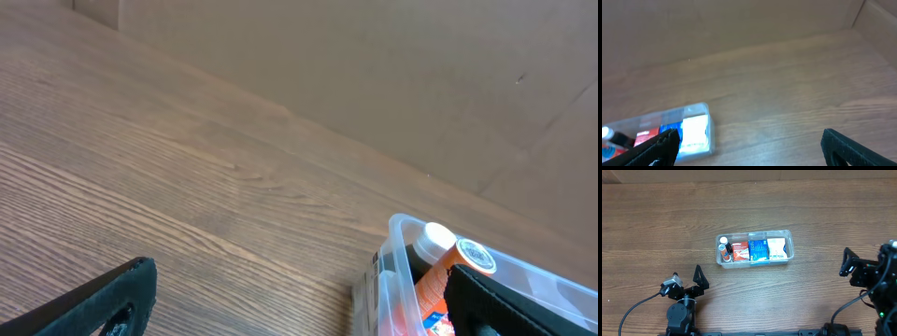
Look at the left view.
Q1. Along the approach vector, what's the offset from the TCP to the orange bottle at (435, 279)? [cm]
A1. 8.5 centimeters

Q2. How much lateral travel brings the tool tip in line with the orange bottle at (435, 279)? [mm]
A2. Right 95 millimeters

